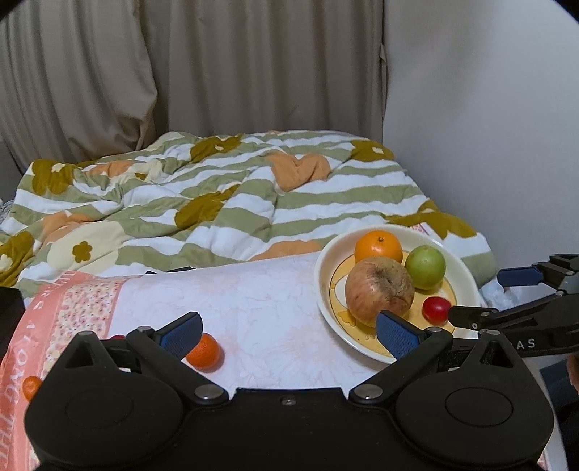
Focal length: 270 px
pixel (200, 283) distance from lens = 328 mm.
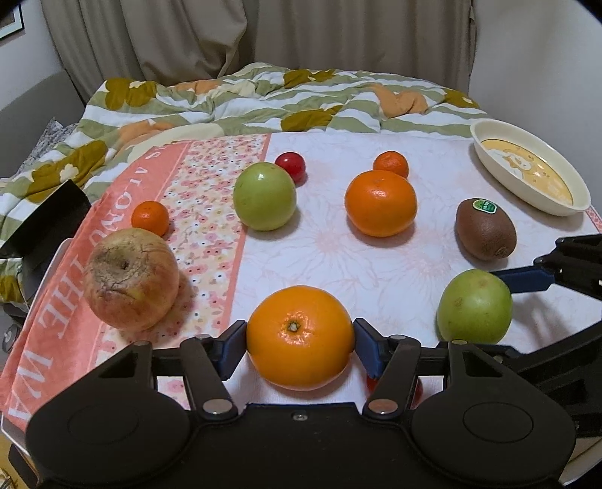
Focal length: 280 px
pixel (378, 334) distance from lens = 121 mm.
